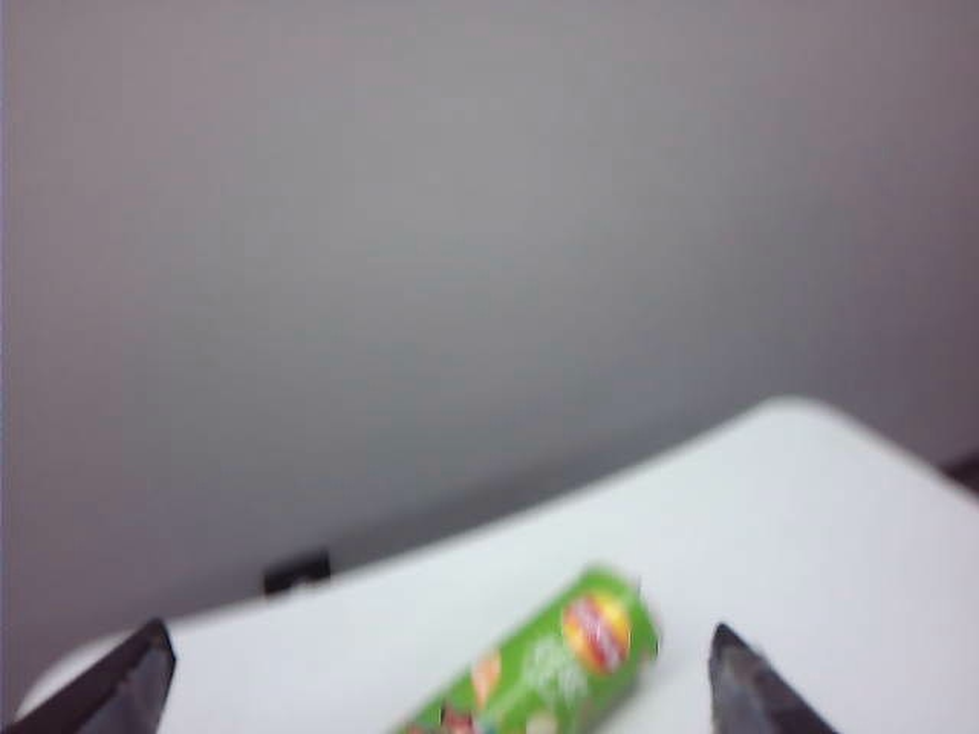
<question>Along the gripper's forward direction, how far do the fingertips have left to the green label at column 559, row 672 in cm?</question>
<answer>Approximately 19.1 cm.</answer>
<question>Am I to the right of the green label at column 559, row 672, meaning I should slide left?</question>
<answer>no</answer>
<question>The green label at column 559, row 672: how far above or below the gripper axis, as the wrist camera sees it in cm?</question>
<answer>Move 25.4 cm down.</answer>
